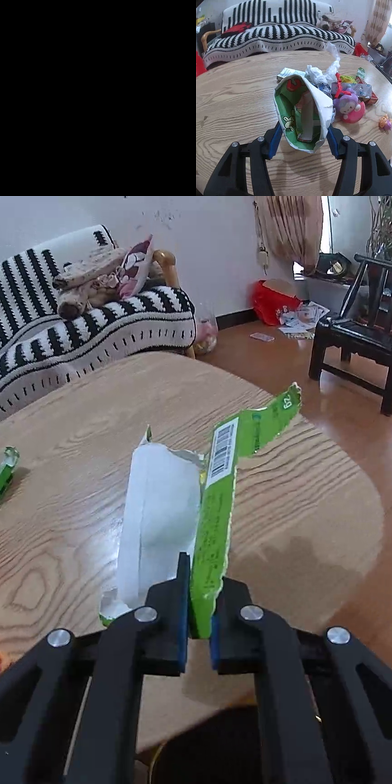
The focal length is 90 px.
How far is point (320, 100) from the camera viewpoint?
83 mm

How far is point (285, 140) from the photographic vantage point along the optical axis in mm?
159

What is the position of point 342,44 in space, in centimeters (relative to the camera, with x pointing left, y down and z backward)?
(-48.9, -56.0, -75.1)

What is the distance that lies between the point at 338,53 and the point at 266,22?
1.051 m

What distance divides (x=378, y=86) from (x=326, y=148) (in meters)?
0.381

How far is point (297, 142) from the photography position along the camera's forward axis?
10.0cm

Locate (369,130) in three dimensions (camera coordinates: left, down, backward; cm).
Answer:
(-18.7, 8.4, -16.7)

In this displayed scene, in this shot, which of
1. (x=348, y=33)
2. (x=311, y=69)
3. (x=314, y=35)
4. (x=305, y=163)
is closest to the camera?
(x=305, y=163)

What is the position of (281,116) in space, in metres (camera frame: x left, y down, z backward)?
(0.015, 0.020, -0.101)

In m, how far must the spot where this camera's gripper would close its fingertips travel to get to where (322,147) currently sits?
0.074

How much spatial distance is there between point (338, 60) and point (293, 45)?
55.3cm

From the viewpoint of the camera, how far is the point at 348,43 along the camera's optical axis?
2.465 ft

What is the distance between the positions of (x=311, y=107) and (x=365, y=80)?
0.354 meters

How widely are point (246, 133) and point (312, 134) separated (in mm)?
137

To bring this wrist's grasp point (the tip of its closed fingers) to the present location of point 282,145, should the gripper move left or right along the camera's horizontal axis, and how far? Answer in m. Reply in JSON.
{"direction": "left", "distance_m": 0.034}

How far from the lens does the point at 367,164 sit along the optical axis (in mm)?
41

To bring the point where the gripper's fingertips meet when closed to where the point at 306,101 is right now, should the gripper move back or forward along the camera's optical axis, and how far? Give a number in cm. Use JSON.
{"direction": "back", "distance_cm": 2.6}

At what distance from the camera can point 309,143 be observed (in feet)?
0.317

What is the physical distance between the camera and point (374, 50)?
145.3cm

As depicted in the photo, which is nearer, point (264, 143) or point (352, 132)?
point (264, 143)

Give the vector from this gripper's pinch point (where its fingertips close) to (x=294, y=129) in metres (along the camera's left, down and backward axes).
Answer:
(0.012, 0.003, 0.024)

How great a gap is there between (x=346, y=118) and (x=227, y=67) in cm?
45.3

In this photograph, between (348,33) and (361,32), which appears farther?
(361,32)

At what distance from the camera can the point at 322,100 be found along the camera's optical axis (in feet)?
0.275

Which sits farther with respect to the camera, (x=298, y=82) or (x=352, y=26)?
(x=352, y=26)

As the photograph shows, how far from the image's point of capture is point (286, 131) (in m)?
0.099

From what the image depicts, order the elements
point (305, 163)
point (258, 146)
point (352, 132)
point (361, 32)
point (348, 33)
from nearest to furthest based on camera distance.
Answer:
point (258, 146) < point (305, 163) < point (352, 132) < point (348, 33) < point (361, 32)
